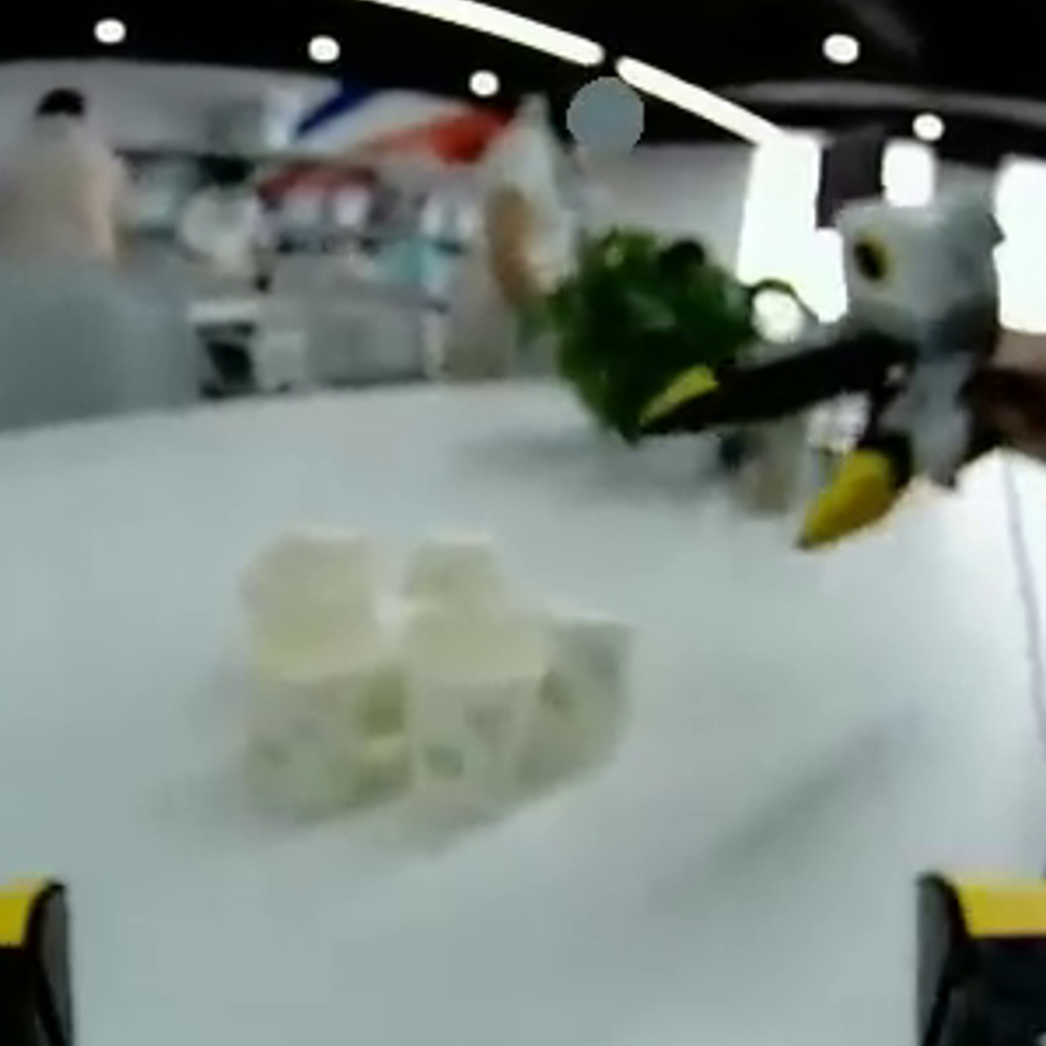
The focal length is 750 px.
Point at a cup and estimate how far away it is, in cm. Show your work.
Pixel: (474, 655)
Endpoints: (407, 713), (533, 713)
Apparent size = 533 - 407 = 126 px
Physical size ≈ 5.5 cm
Distance from the camera = focal length · physical size / apparent size = 750 · 5.5 / 126 = 32.7 cm
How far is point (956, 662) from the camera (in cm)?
52.1
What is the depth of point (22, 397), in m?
0.966
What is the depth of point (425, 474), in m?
0.860
